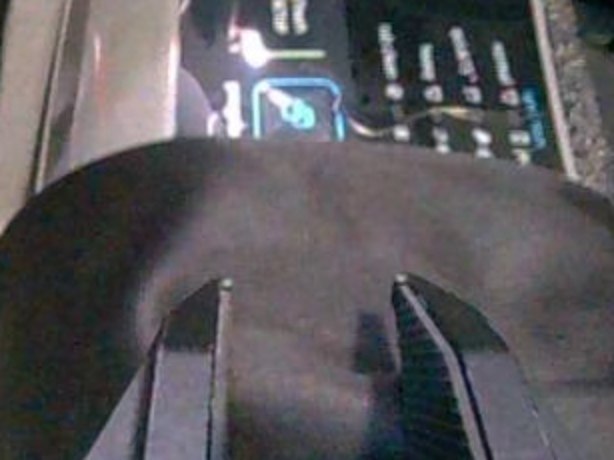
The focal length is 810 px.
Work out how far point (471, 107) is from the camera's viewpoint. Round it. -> 0.19 metres.
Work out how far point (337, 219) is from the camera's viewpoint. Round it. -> 0.15 metres.
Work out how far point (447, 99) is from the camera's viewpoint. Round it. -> 0.19 metres.
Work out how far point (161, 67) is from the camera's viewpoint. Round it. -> 0.17 metres.
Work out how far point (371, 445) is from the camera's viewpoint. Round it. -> 0.11 metres.
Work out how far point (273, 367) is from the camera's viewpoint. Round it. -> 0.11 metres.
